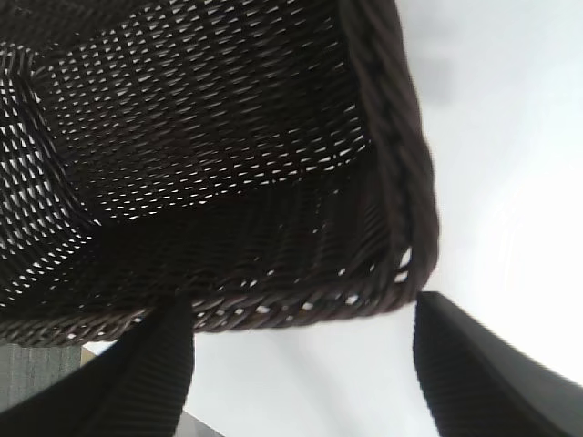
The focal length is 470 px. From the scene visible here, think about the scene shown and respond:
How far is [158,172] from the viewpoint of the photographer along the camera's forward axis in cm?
30.6

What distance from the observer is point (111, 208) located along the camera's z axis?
1.072ft

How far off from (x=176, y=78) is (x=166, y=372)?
22.7 centimetres

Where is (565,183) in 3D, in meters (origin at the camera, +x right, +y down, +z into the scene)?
(0.147, -0.014, 0.257)

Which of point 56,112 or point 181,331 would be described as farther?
point 56,112

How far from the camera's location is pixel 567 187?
0.256 m

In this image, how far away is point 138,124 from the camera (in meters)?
0.304

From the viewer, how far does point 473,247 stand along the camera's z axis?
0.280 meters

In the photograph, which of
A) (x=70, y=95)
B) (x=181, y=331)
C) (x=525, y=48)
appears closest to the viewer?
(x=181, y=331)

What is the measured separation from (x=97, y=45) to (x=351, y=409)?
29.7cm

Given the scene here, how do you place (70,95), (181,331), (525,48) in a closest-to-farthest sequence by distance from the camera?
(181,331)
(525,48)
(70,95)

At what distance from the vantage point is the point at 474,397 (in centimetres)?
8.7

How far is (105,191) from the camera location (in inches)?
12.75

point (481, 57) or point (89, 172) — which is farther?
point (89, 172)

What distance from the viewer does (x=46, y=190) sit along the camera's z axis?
1.042 ft

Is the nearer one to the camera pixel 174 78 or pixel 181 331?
pixel 181 331

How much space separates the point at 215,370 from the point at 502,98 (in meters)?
0.280

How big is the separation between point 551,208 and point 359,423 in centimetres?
19.1

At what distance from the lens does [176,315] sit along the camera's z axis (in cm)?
10.6

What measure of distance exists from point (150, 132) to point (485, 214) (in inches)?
8.38

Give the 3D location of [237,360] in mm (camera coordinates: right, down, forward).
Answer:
(-44, 116, 358)

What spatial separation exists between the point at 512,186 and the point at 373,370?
0.491ft

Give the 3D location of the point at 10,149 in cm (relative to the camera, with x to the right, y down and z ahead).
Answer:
(-18.2, -3.8, 30.2)
